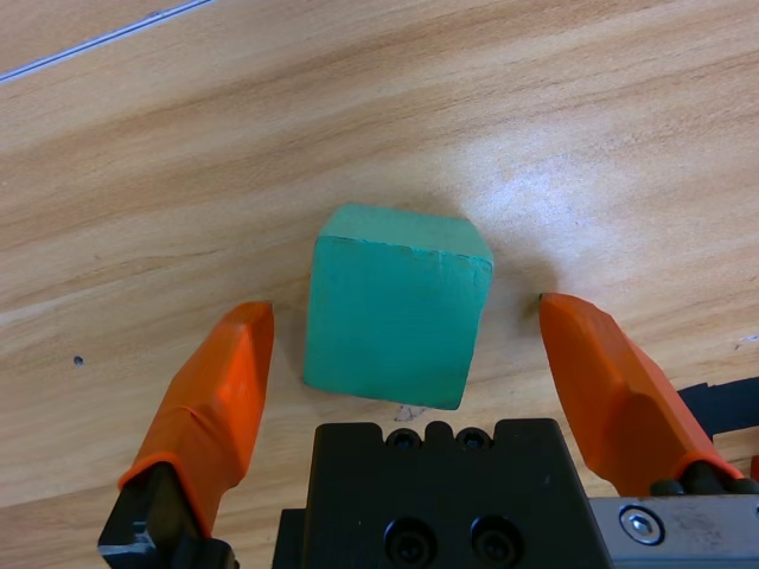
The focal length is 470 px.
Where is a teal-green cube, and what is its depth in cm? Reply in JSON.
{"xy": [394, 306], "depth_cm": 10.8}
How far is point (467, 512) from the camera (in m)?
0.065
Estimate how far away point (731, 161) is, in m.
0.130
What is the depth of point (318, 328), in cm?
11.0
